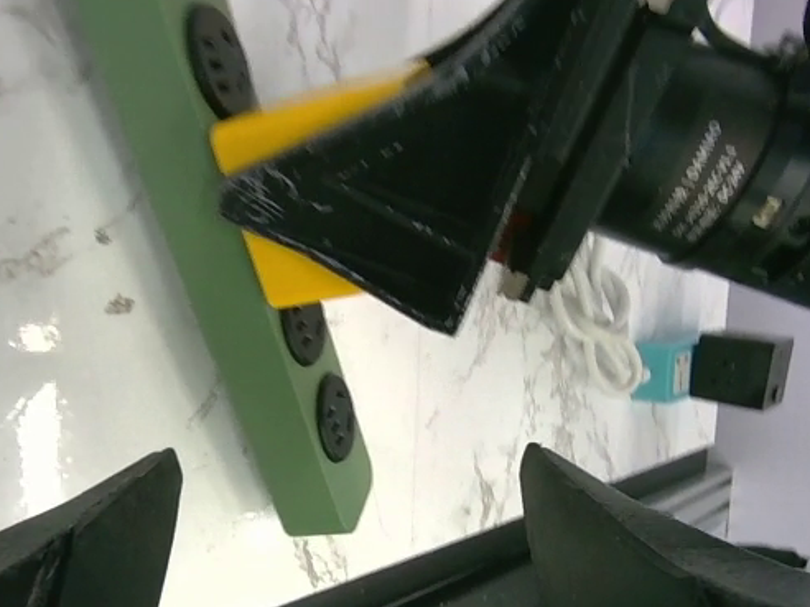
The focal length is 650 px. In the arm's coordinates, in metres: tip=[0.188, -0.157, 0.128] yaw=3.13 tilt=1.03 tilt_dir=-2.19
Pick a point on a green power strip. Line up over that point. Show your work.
Green power strip: pixel (135, 28)
Where the gripper would land: (120, 411)
Gap right in the picture: about -0.012 m (measured parallel to the ground, though from here the point appears right of the landing spot)
Gap up in the picture: about 0.117 m
Picture right, in the arm's axes = (cos(yaw), sin(yaw)) = (cos(3.13), sin(3.13)) = (-1.000, 0.012)
Picture up, in the arm's axes = (-sin(yaw), cos(yaw)) = (-0.012, -1.000)
Move = gap right * picture right + gap up * picture up = -0.012 * (-1.000, 0.012) + 0.117 * (-0.012, -1.000) = (0.011, -0.117) m
New position = tip + move = (0.188, -0.157) + (0.011, -0.117) = (0.199, -0.274) m
Length of the move = sqrt(0.011^2 + (-0.117)^2) = 0.118 m
Already lined up (within 0.02 m)? 0.118 >= 0.02, so no
